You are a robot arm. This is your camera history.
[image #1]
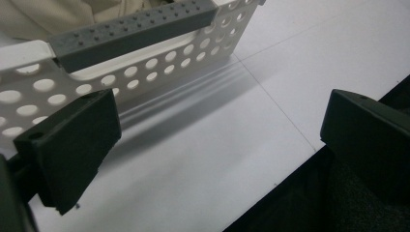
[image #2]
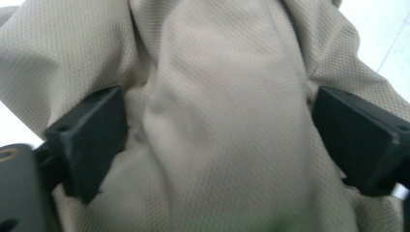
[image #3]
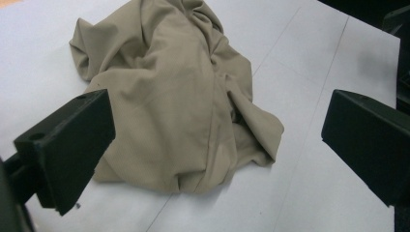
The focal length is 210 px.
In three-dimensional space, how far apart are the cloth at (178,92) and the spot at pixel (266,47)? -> 8.3 inches
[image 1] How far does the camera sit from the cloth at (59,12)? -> 6.1 inches
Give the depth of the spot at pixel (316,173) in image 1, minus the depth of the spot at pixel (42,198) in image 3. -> 8.9 inches
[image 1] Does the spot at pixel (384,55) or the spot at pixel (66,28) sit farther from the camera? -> the spot at pixel (384,55)
